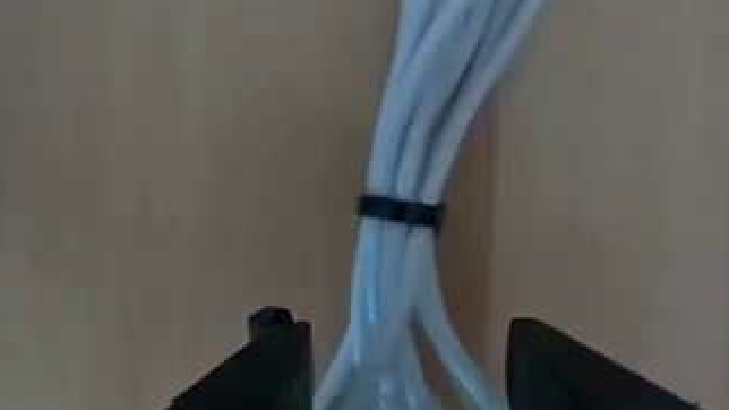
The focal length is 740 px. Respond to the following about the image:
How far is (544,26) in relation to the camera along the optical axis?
0.476 ft

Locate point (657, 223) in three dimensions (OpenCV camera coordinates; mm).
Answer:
(59, 4, 148)

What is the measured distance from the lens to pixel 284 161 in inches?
5.58

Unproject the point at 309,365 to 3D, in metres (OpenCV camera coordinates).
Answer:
(-0.007, 0.021, 0.096)

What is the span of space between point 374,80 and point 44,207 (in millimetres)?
67

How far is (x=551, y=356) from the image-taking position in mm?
91

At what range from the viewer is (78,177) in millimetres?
138

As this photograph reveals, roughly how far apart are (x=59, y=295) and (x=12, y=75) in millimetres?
42

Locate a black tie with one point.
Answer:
(397, 211)

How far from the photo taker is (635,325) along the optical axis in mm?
149

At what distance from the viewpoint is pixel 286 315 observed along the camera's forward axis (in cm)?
14.0

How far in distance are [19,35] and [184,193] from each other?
0.138 feet

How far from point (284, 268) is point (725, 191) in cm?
9.1

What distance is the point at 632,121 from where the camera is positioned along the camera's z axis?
0.15 m

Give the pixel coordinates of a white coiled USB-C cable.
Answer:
(431, 270)

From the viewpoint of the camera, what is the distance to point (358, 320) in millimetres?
126
